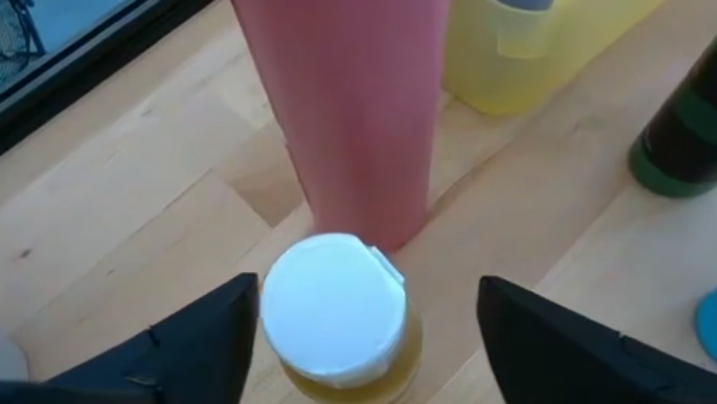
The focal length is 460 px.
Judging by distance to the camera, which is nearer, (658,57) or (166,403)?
(166,403)

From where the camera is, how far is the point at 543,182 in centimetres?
20.2

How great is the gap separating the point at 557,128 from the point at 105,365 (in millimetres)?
206

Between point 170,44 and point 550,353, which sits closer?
point 550,353

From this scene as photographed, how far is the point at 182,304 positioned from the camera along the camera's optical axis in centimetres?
18.8

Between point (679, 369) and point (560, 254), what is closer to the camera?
point (679, 369)

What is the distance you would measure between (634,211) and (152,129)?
0.23 meters

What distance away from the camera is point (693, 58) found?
0.23m

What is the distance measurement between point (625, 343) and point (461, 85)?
6.23 inches

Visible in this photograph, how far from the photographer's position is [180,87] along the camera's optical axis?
247mm

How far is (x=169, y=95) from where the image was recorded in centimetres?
24.5

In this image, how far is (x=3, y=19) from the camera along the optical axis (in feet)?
4.01

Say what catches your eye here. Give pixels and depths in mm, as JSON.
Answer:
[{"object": "small yellow white-capped bottle", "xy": [335, 326], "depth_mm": 81}, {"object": "translucent yellow tray", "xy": [533, 53], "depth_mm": 176}, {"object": "tall pink squeeze bottle", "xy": [342, 90], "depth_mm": 104}]

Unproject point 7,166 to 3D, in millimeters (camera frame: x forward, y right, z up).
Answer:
(231, -188, 19)

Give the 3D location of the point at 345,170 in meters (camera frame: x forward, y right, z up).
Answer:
(0.136, -0.004, 0.009)

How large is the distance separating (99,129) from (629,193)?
25.7 centimetres

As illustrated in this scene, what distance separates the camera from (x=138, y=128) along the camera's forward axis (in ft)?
0.77

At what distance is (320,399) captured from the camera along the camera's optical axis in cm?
9.5
